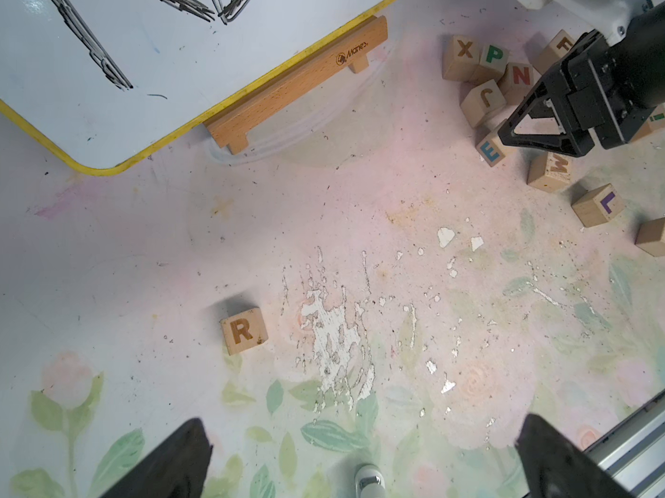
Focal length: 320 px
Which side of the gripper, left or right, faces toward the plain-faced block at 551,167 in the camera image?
Right
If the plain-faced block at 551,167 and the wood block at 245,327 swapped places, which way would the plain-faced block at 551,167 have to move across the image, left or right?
Left
